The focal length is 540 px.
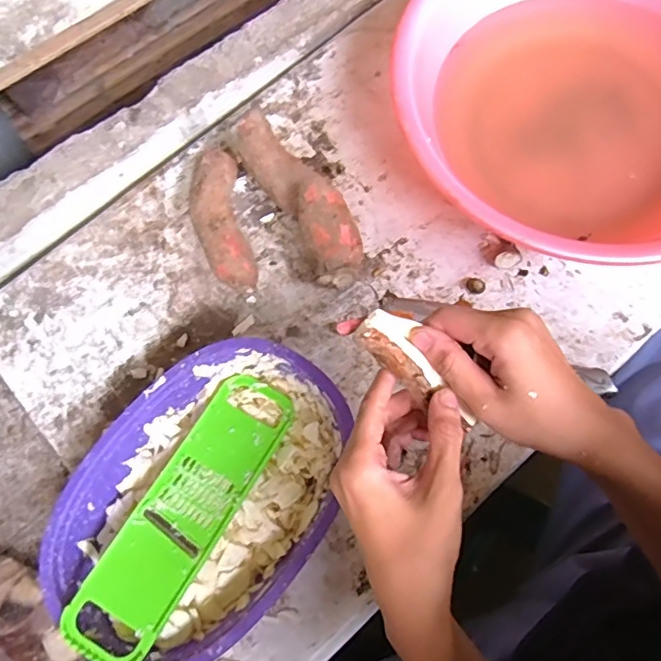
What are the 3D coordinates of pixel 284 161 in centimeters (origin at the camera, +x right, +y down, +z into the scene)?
(-5.0, -19.0, 62.6)

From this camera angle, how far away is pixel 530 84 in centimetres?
64.1

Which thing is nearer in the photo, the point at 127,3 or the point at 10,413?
the point at 10,413

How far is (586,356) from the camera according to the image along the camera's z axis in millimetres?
557

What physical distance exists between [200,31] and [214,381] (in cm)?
127.5

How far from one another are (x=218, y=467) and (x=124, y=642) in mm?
168

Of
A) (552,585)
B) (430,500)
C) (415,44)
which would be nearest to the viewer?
(430,500)

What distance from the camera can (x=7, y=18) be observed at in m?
0.734

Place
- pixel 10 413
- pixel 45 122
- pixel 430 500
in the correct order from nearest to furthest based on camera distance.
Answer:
pixel 430 500
pixel 10 413
pixel 45 122

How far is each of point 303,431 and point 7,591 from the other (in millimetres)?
312

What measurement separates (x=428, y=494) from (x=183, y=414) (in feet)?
1.081

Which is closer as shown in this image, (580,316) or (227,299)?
(580,316)

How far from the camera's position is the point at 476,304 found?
0.589 metres

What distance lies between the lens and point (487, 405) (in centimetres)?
32.1

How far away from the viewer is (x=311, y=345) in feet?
1.994

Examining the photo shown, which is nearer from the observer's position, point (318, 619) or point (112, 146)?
point (318, 619)

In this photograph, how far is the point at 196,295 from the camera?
64.4cm

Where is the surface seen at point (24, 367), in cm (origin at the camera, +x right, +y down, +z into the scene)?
(-33.8, 4.2, 64.1)

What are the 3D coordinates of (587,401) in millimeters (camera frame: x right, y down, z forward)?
(159, 44, 321)

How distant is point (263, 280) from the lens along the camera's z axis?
638 millimetres

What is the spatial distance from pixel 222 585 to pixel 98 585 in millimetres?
105

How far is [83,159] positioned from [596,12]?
649 mm

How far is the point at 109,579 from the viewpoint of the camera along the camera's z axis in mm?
494
